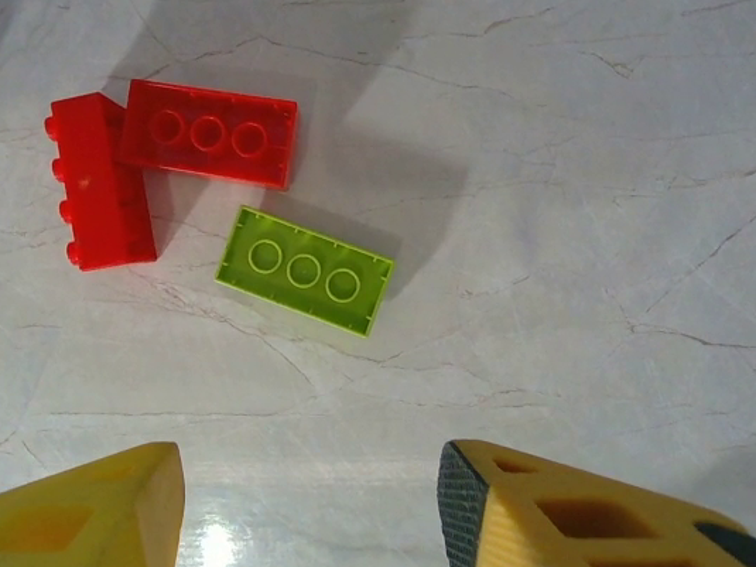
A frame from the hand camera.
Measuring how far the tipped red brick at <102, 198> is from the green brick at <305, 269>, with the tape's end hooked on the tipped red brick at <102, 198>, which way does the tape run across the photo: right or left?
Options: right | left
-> right
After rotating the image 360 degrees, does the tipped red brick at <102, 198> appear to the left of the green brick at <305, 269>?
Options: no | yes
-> yes
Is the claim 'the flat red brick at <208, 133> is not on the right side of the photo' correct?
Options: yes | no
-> yes
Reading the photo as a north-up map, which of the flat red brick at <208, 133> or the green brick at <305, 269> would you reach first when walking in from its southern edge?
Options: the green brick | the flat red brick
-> the green brick
